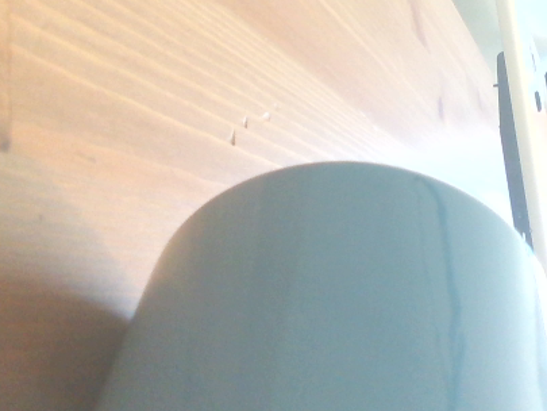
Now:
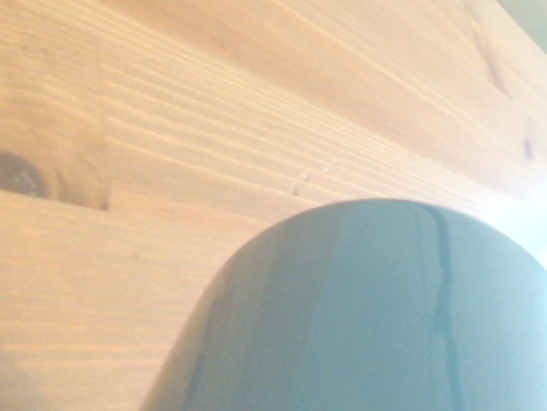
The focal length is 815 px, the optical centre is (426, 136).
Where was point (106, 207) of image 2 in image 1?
[6, 147]
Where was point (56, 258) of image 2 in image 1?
out of view
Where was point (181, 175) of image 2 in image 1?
[105, 108]
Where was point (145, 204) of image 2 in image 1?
[58, 146]
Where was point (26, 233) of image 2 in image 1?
out of view
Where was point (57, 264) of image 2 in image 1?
out of view
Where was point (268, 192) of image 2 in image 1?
[203, 139]
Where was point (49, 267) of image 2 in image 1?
out of view
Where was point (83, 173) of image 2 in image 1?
out of view
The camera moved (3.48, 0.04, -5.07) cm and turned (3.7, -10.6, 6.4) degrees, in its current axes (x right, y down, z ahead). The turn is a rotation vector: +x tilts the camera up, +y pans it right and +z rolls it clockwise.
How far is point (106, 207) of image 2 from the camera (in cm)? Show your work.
Same point in image 1: (6, 147)
Lens distortion: small
Corrected for the turn = (6, 147) rotated by (-3.7, 10.6, -6.4) degrees = (187, 233)
Shift in x = 187 - 106 = 81 px
Pixels from centre = 187 - 426 = -239 px
Depth = (focal length * move right - pixels from centre * move ahead) / shift = (815 * 3.48 - (-239) * (-5.07)) / 81 = (2836.2 - 1211.73) / 81 = 1624.47 / 81 = 20.1 cm
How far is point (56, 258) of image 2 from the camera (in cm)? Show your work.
Same point in image 1: out of view, so can't triangulate
Depth by eye ≈ 18.2 cm
